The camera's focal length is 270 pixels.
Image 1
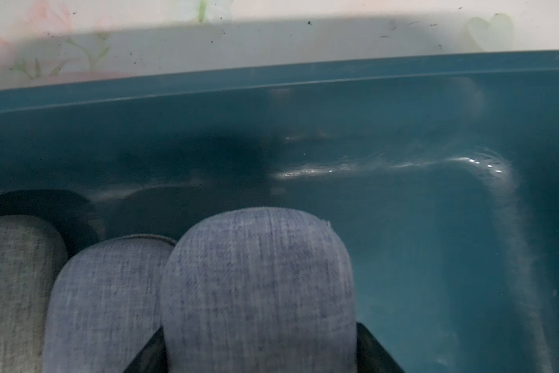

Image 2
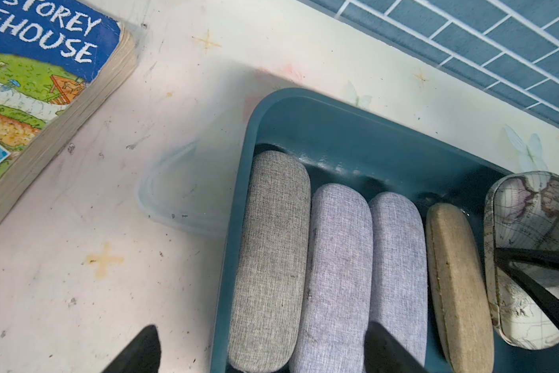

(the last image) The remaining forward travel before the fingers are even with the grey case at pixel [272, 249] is 93mm.
